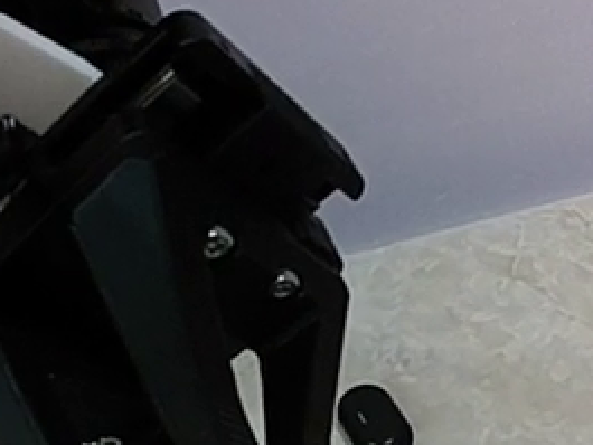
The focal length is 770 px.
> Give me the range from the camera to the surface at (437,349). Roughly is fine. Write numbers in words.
fifty-six centimetres
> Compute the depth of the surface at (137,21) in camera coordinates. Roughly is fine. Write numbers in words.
twenty-one centimetres
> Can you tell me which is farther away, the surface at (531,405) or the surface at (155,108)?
the surface at (531,405)
